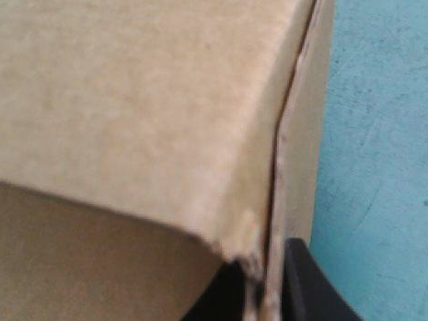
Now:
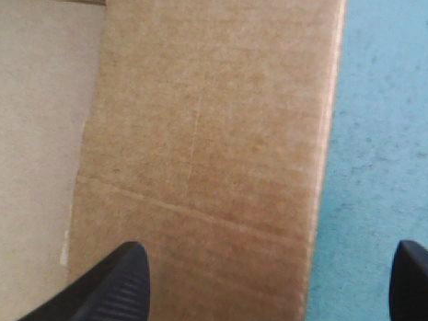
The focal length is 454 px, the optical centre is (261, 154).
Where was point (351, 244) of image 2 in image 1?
[405, 122]
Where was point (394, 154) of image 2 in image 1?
out of view
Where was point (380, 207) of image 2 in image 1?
out of view
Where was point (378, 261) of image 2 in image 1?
[427, 136]
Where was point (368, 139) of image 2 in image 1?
[424, 46]
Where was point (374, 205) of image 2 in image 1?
[426, 95]
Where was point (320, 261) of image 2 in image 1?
[381, 133]
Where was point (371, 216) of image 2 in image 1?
[423, 103]
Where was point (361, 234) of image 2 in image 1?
[414, 115]
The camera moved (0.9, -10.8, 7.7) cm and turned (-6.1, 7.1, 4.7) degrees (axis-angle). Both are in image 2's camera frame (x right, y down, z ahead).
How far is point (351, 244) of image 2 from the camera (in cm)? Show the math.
In image 1: (405, 122)
Lens distortion: small
Without the rotation = (405, 122) rotated by (6.1, -7.1, -4.7) degrees = (342, 65)
Disparity in y = 65 - 244 = -179 px
Pixels from centre = 65 - 154 = -89 px
Depth = (focal length * move down - pixels from centre * move ahead) / disparity = (454 * (-10.8) - (-89) * 7.7) / (-179) = (-4903.2 - (-685.3)) / (-179) = -4217.9 / (-179) = 23.6 cm
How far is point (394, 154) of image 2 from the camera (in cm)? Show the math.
In image 1: out of view, so can't triangulate
Depth ~ 23.9 cm
